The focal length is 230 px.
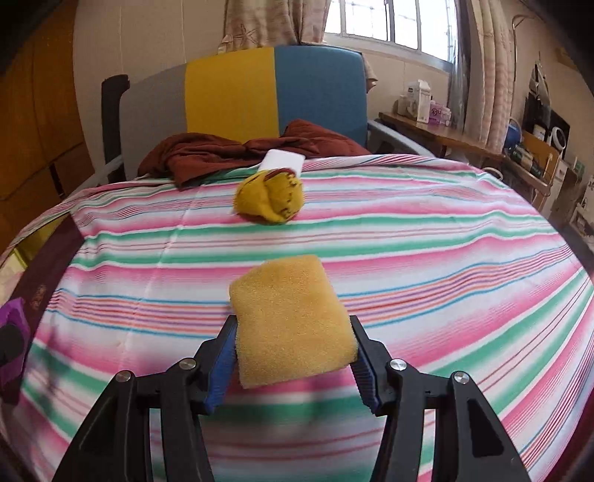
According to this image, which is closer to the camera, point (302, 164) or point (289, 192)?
point (289, 192)

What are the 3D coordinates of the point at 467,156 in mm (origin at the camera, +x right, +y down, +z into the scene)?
(804, -467, 727)

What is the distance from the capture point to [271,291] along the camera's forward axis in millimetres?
115

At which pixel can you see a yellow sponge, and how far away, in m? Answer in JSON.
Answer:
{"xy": [291, 323], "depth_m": 0.101}

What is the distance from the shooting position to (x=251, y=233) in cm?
23.4

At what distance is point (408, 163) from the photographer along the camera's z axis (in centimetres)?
37.6

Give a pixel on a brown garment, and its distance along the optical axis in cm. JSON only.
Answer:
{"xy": [223, 150], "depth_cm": 35.0}

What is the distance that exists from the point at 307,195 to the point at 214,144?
20.3 centimetres

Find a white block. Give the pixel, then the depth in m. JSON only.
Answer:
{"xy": [284, 161], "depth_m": 0.308}

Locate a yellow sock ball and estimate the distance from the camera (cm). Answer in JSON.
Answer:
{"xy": [269, 200], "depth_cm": 23.0}

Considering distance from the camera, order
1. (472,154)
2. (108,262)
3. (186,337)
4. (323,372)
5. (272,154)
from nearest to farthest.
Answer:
(323,372), (186,337), (108,262), (272,154), (472,154)

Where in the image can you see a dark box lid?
[48, 271]

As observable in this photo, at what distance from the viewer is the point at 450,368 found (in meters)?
0.115

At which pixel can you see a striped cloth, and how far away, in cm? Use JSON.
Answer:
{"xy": [427, 237], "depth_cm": 22.6}

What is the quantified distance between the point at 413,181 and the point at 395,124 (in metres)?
0.837

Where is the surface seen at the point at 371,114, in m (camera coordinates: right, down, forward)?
(0.457, -0.821, 1.044)

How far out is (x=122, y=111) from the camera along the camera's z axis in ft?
2.234

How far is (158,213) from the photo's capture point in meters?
0.272

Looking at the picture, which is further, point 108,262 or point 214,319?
point 108,262

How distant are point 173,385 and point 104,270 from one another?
0.697 ft

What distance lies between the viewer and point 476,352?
0.389 feet

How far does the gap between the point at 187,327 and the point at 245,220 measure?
14.2cm

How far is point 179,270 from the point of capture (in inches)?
7.55
